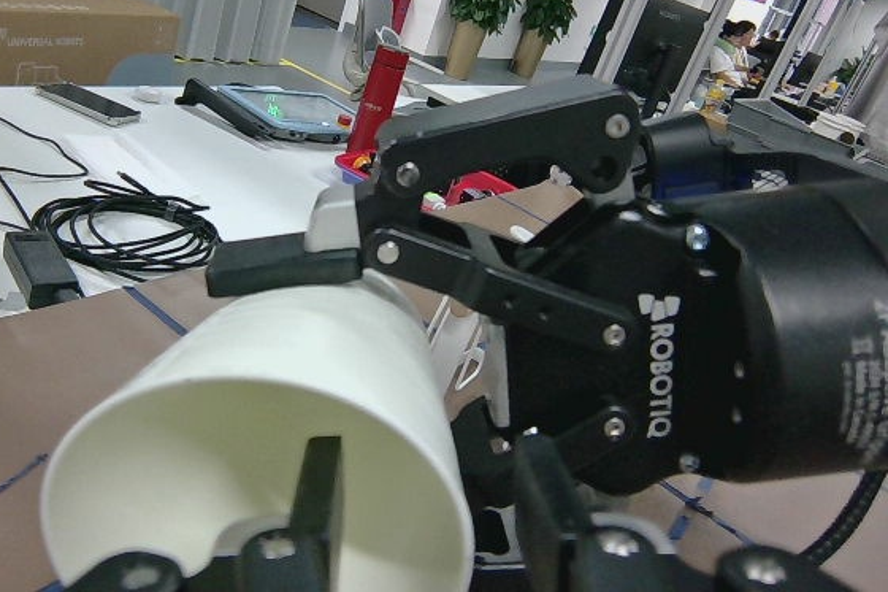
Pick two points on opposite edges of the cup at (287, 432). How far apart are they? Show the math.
Real size ~ 8.2 cm
Edges: (68, 432), (449, 432)
Apparent size = 449 - 68 = 381 px
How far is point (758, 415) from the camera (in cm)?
16.8
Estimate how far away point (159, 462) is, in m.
0.17
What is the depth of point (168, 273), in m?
0.85
